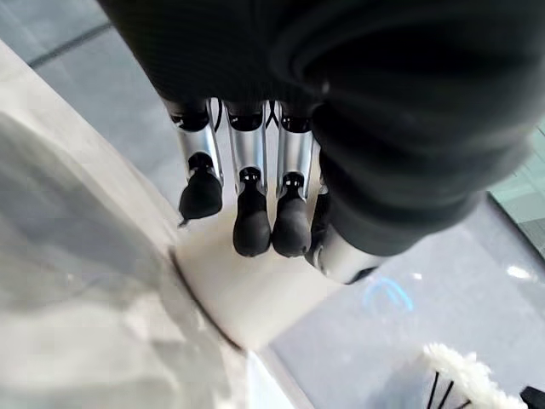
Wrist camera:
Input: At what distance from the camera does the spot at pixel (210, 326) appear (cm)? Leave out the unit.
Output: 14.8
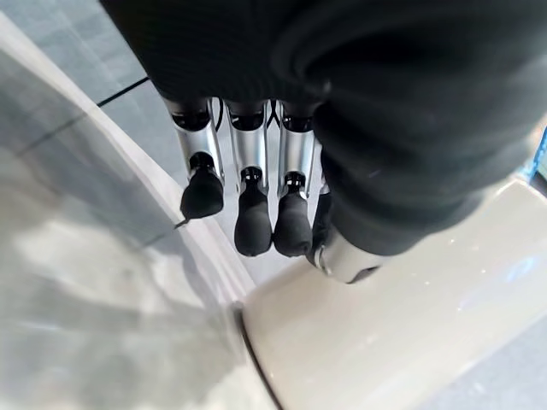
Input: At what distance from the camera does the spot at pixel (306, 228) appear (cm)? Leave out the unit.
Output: 12.3
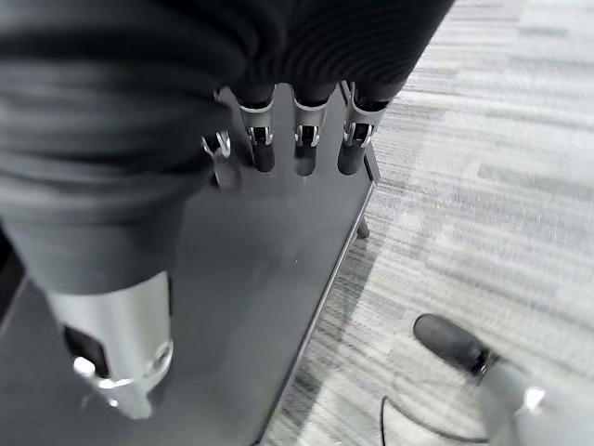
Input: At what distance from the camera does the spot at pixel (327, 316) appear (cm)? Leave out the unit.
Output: 65.2
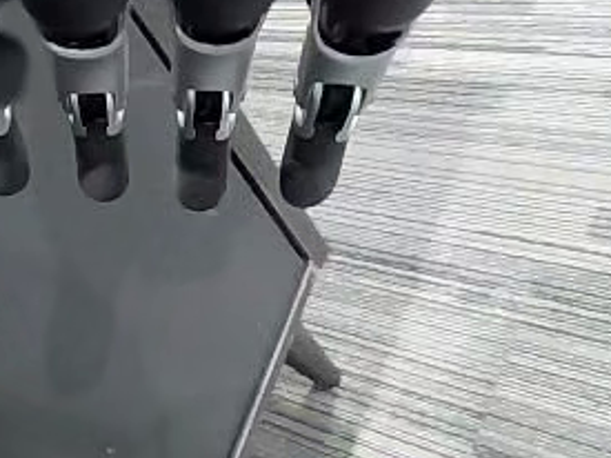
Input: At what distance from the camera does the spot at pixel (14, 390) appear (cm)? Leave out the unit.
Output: 21.9
